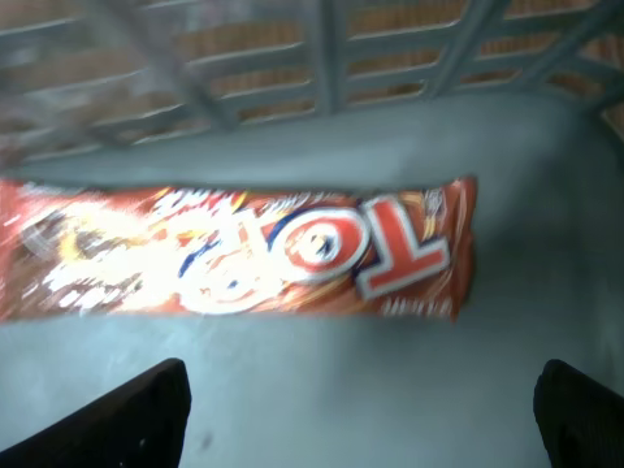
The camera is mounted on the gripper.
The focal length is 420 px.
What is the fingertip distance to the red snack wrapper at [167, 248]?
Approximately 3 in
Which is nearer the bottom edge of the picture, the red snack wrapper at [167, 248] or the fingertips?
The fingertips
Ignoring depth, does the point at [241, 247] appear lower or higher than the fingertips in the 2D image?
Higher
